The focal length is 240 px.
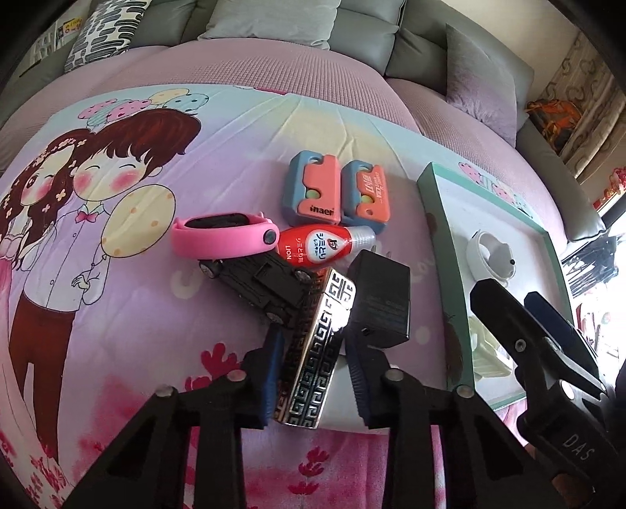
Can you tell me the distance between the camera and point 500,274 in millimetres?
179

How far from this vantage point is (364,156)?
0.228 m

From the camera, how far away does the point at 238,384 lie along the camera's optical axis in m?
0.073

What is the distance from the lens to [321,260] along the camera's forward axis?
0.503ft

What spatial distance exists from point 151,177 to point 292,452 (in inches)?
8.65

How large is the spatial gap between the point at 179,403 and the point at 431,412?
0.085 m

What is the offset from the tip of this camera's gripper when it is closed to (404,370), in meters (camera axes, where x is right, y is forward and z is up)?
(0.062, 0.011, -0.032)

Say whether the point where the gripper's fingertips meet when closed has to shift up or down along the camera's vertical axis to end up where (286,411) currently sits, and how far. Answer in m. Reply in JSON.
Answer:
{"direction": "down", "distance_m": 0.026}

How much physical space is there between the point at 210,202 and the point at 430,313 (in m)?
0.185

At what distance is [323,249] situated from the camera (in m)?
0.151

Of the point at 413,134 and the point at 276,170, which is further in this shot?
the point at 413,134

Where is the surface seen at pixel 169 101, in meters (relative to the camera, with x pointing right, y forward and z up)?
(-0.178, 0.205, 0.210)

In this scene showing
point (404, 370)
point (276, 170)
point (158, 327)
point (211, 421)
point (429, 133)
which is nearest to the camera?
point (211, 421)

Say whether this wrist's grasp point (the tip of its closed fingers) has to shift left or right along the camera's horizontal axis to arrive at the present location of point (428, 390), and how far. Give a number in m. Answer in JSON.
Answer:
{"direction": "right", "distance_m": 0.042}

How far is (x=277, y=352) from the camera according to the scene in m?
0.095

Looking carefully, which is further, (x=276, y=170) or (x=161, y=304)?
(x=276, y=170)

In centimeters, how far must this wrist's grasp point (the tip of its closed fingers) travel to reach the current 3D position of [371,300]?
3.8

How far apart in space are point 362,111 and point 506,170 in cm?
41.0

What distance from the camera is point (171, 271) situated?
5.21 inches

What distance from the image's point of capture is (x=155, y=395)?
0.204 ft

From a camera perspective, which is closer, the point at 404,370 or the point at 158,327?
the point at 158,327

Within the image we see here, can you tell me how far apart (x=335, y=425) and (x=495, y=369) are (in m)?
0.121

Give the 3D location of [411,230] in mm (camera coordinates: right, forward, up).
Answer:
(88, 198, 34)

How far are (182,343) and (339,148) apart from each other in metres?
0.223

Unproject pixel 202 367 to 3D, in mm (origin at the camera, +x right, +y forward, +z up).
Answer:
(-60, 113, -53)

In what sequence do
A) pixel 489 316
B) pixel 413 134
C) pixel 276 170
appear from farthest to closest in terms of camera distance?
pixel 413 134 → pixel 276 170 → pixel 489 316

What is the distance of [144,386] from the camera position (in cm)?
9.7
